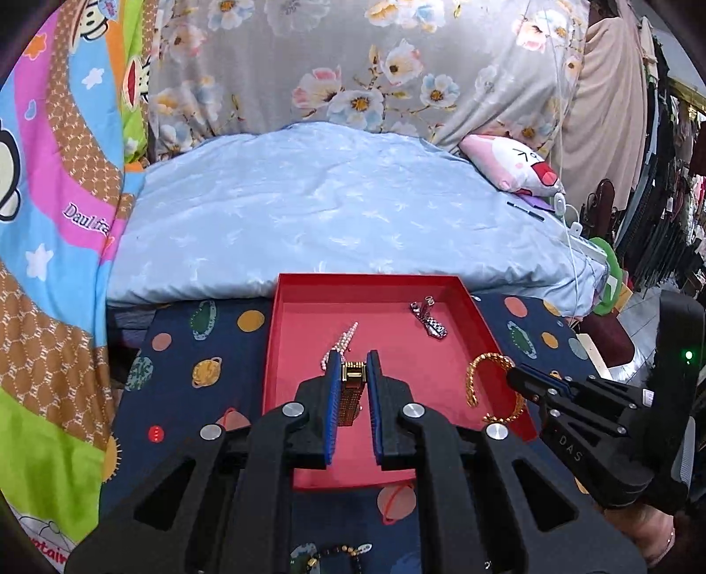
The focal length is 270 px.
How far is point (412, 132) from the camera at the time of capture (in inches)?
38.74

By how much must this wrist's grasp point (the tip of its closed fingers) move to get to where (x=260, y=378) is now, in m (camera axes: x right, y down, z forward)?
(-0.097, 0.062, 0.134)

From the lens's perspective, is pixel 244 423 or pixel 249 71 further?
pixel 249 71

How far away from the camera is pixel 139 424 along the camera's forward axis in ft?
0.625

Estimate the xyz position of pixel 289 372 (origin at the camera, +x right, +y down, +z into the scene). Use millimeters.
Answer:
(-67, 91, 273)

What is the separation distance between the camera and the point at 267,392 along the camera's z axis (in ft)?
0.693

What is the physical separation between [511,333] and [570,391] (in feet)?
0.737

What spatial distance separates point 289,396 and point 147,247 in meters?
0.331

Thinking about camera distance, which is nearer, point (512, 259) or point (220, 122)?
point (512, 259)

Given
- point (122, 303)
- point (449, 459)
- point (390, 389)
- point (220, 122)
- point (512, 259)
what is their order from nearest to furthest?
1. point (449, 459)
2. point (390, 389)
3. point (122, 303)
4. point (512, 259)
5. point (220, 122)

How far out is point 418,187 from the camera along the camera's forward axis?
0.669 m

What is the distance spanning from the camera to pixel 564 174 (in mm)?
904

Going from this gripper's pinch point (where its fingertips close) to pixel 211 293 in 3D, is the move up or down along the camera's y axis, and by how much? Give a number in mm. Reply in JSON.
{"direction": "up", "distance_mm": 26}

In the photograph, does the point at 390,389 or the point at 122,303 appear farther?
the point at 122,303

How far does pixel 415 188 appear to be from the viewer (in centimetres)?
65.4

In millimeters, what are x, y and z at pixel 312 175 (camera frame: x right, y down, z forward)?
(-99, -271, 621)

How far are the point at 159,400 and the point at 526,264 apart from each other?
0.612m

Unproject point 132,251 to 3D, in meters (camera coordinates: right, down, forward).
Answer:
(-0.356, -0.057, 0.327)

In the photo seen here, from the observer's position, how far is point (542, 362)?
311 mm

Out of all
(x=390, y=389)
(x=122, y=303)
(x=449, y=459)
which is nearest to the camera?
(x=449, y=459)

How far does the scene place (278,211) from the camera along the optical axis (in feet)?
1.515

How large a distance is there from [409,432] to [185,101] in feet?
3.718

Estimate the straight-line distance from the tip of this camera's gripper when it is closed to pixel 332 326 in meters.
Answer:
0.200

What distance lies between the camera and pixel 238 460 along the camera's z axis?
59 mm

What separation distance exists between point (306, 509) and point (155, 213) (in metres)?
0.543

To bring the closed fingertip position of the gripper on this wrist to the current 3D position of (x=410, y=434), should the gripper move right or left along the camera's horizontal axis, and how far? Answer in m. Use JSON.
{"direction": "right", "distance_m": 0.017}

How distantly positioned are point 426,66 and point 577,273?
875 millimetres
